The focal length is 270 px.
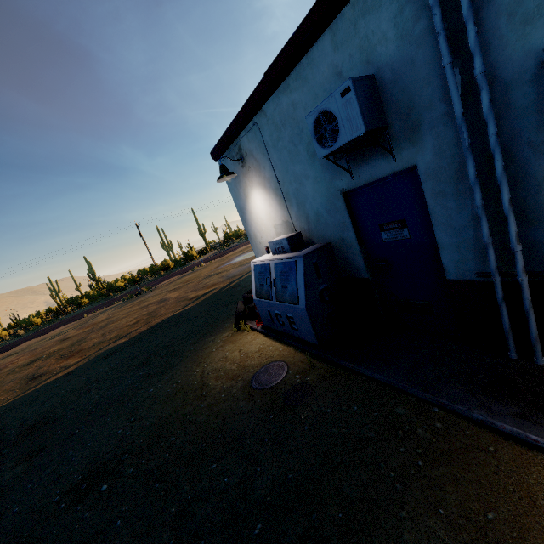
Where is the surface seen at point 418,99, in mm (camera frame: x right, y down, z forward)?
(1445, -1696, 2680)

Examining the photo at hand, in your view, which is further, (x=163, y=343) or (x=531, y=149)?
(x=163, y=343)

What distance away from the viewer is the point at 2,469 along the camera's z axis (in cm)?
527

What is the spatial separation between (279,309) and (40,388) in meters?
9.90

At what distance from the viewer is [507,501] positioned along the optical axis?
1.85 metres

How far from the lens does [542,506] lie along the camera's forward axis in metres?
1.75

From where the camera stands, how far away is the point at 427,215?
10.3ft

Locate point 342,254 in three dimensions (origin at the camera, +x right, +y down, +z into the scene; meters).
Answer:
(1.16, -0.29, 4.48)

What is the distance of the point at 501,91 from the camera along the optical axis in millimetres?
2180

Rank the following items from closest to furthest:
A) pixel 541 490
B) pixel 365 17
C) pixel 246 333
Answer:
pixel 541 490, pixel 365 17, pixel 246 333

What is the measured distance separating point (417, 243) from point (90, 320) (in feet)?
79.1

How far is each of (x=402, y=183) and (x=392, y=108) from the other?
2.65 feet

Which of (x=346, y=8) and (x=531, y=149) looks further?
(x=346, y=8)

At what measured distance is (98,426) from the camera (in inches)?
211

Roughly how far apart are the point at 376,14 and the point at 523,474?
162 inches

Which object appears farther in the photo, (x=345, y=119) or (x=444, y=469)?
(x=345, y=119)

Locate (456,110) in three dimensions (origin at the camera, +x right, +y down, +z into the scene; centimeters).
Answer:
(160, -140, 237)

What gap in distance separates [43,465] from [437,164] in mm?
7651

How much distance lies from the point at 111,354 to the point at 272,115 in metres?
10.1

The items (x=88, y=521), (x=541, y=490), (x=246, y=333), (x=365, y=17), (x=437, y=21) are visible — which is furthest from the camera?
(x=246, y=333)

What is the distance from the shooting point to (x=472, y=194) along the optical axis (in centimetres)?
263

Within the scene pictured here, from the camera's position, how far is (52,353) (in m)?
14.9

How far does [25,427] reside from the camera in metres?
6.73
